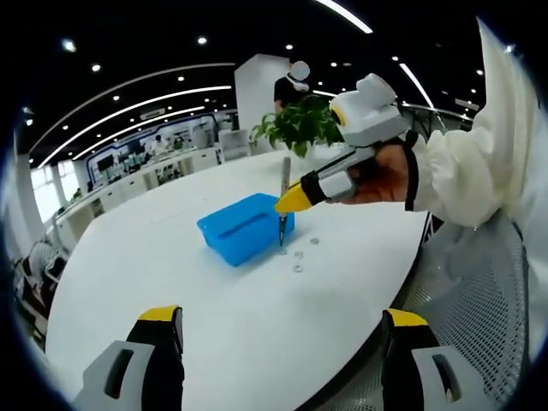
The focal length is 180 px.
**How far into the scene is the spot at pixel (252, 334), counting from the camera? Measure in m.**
The spot at pixel (252, 334) sits about 0.182 m away.

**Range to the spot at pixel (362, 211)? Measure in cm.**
41.1 cm, roughly.

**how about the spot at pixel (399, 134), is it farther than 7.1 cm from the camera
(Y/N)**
Y

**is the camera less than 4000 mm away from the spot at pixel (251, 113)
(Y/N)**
Y

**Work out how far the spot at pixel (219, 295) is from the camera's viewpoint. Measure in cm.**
23.4 cm, roughly.

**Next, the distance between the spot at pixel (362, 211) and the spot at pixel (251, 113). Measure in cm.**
Best guess: 340.8 cm.

